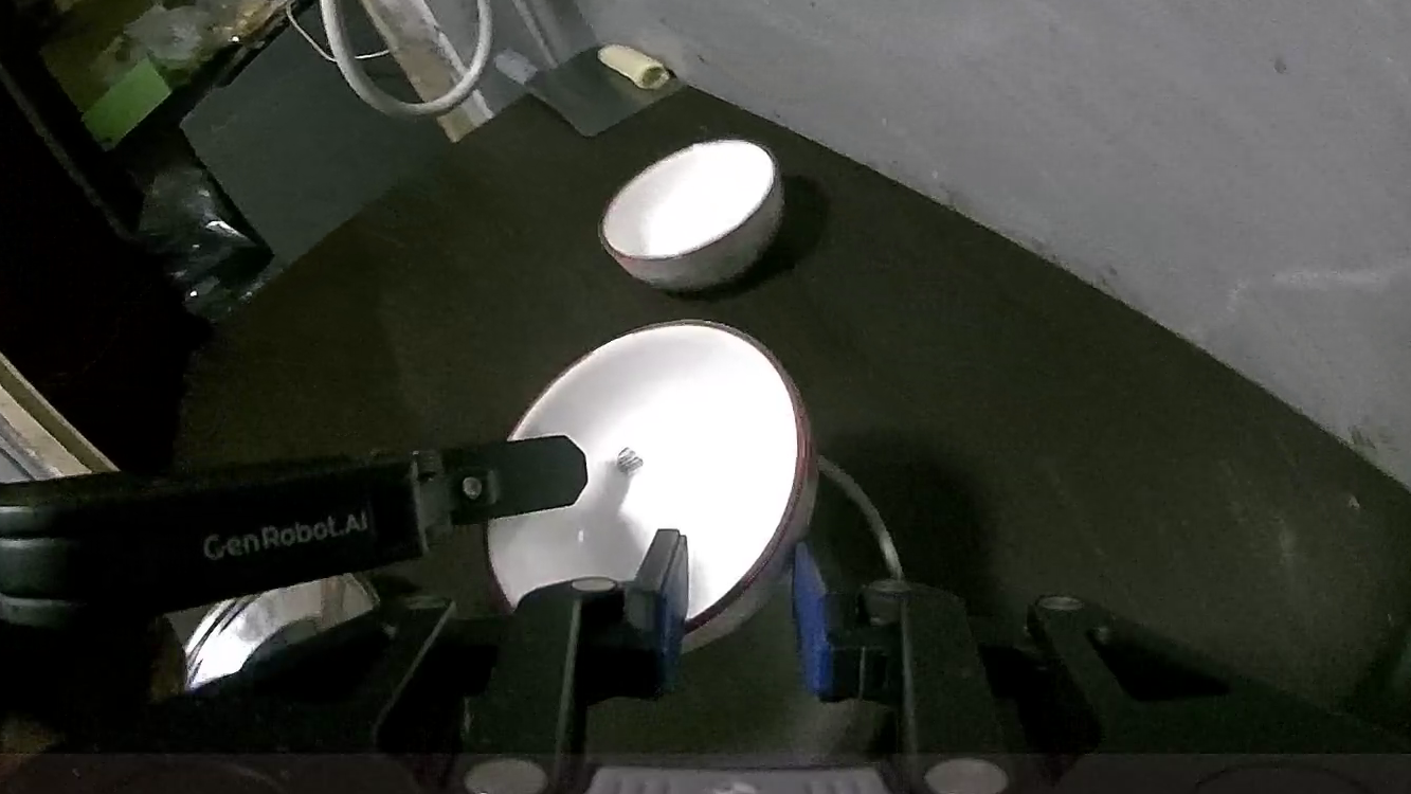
> How far is the white bowl at (701, 212) from me, looking through this camera in inches?
Depth: 14.6 inches.
> Guess how far the white hose at (347, 65) is from the lens. In inches, please.
Maybe 26.1 inches.
> Estimate the white bowl at (701, 212)'s real width, not how big it looks in the image. In inches, please.
Around 3.3 inches, I'd say.
